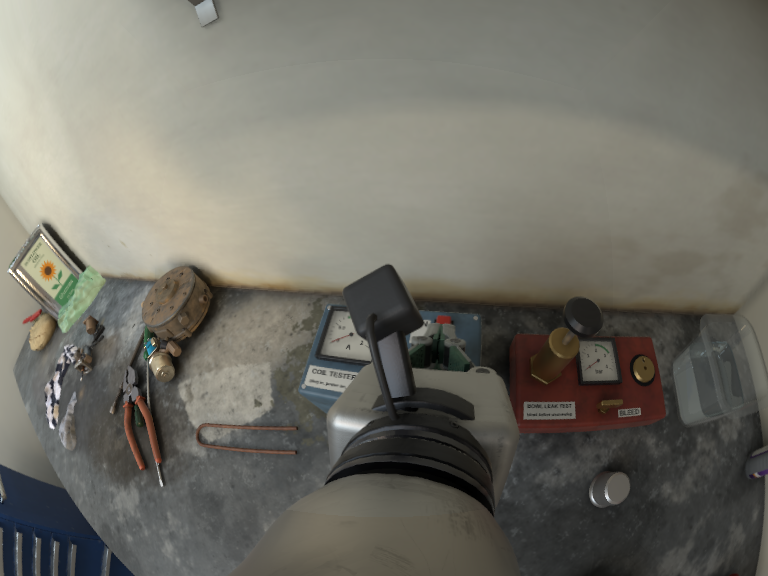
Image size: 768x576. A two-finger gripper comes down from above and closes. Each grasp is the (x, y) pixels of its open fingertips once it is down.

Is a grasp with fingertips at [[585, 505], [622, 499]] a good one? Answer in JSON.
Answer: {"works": true}

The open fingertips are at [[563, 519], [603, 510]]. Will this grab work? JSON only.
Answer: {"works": false, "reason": "finger_hits_object"}

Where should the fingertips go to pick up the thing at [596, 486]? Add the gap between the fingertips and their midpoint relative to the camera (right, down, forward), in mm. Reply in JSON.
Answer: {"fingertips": [[602, 513], [607, 466]], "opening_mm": 65, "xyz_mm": [284, 260, 233]}

